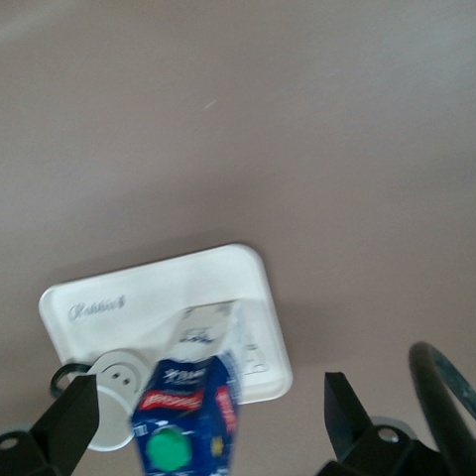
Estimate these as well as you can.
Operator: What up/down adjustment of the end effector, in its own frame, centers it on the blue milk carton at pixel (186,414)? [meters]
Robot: 0.100 down
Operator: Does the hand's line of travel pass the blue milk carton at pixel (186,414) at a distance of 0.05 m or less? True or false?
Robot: False.
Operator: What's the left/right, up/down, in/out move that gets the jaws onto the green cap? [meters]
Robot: 0.042 to the left; 0.125 down; 0.128 forward
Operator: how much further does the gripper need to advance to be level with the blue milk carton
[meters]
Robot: 0.138
